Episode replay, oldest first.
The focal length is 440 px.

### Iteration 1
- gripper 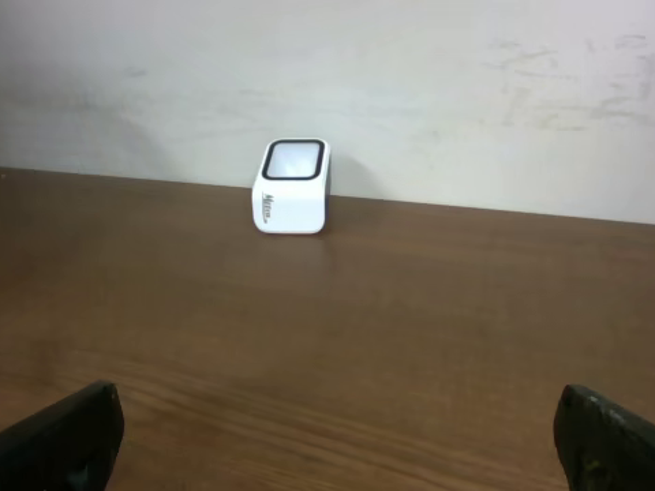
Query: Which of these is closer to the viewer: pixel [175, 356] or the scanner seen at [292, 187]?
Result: pixel [175, 356]
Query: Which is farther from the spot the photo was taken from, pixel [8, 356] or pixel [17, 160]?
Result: pixel [17, 160]
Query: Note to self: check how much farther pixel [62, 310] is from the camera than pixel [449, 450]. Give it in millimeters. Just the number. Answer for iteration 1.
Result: 152

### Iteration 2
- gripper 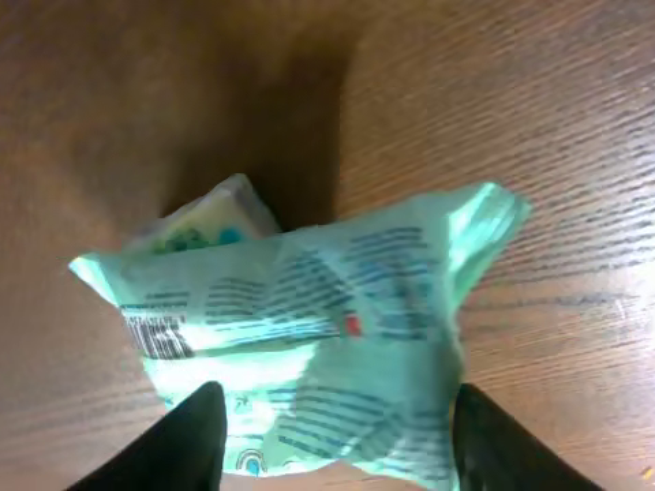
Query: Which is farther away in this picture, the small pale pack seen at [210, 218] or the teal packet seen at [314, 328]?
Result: small pale pack
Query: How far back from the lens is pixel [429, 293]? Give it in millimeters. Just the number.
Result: 86

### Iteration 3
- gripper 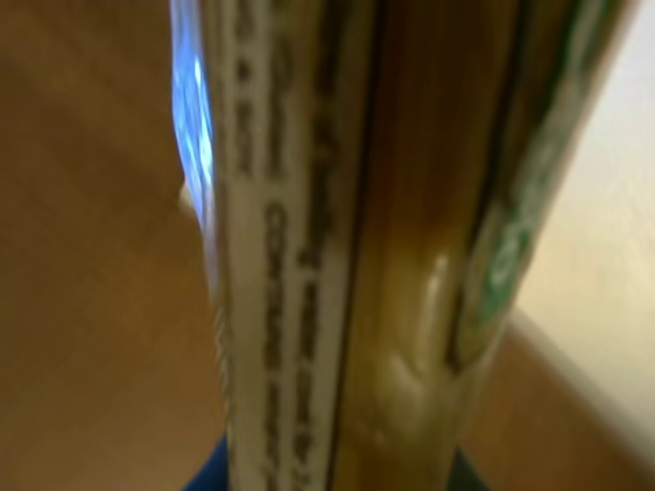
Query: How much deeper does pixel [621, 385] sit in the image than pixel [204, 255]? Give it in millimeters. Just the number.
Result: 125
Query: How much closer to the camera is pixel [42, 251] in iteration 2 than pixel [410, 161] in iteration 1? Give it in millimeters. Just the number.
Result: 402
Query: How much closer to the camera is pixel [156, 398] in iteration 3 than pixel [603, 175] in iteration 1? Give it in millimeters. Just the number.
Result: 208
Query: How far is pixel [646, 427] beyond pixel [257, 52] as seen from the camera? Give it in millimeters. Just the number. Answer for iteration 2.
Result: 40
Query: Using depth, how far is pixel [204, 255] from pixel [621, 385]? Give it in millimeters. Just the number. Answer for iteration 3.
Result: 469
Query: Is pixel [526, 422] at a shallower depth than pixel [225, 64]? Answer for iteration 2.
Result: no
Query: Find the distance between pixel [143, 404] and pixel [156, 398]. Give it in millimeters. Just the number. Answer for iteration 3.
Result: 9
